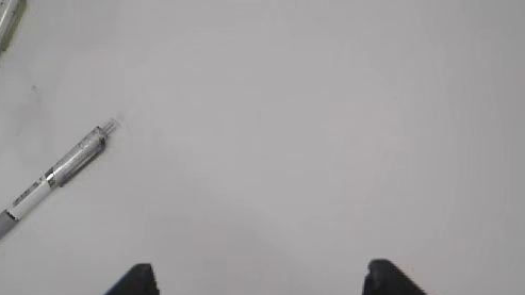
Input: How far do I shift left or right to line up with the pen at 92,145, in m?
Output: 0.114m left
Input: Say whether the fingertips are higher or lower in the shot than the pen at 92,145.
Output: lower
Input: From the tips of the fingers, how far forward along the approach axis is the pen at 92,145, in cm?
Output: 25.1cm
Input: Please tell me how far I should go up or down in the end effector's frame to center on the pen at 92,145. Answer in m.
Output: 0.068m down
